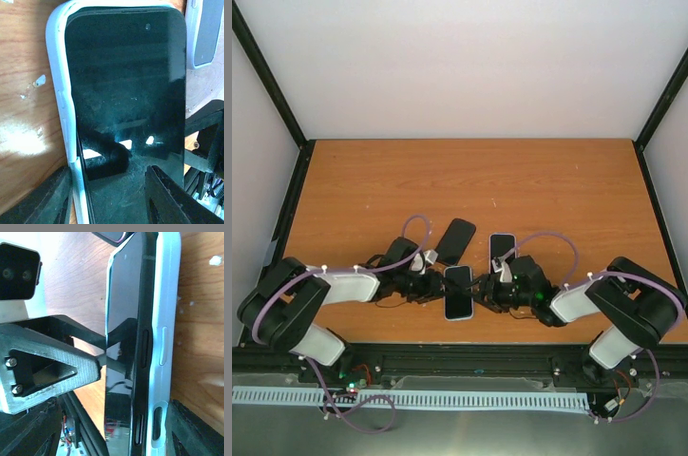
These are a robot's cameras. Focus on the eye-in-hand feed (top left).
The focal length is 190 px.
> to reach the white case at pixel <56, 63> do the jaws go right?
Nope.
